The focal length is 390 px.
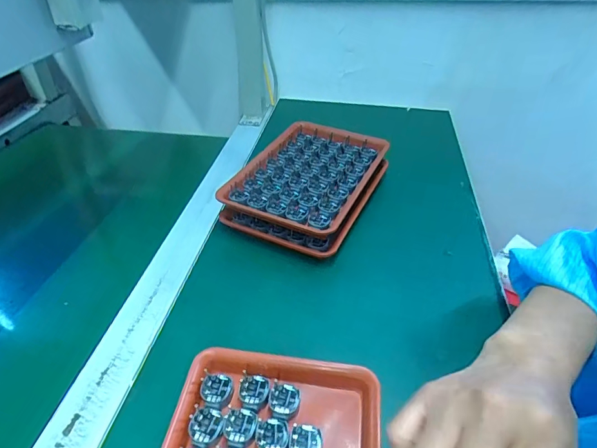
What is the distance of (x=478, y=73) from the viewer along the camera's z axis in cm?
74.5

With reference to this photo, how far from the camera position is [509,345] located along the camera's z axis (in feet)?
0.885

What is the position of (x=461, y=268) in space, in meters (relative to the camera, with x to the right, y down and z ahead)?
(0.188, 0.051, 0.454)

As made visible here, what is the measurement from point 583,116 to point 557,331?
0.711m

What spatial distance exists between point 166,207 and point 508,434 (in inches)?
37.67

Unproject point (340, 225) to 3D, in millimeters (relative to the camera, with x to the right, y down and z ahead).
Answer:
(50, 1, 469)

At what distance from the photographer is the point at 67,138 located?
83.5 cm

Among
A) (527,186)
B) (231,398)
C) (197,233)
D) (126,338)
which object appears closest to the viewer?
(231,398)

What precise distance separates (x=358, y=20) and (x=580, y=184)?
0.633 m

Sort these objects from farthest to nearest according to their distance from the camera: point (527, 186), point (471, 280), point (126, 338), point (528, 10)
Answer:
point (527, 186), point (528, 10), point (471, 280), point (126, 338)

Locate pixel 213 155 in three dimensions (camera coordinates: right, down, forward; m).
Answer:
(-0.177, -0.143, 0.815)

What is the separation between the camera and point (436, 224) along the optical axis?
1.719 feet

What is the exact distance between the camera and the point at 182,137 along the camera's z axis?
780 mm

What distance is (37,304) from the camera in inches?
34.44

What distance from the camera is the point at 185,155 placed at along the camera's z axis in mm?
836

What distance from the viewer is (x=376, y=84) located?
2.565 feet

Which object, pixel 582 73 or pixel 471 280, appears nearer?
pixel 471 280

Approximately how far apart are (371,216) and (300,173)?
4.33 inches

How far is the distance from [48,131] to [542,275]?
34.95 inches

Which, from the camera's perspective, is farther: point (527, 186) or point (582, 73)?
point (527, 186)

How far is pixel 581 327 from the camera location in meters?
0.291

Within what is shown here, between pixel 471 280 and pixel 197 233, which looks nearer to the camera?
pixel 471 280

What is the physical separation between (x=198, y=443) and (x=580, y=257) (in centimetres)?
34.6
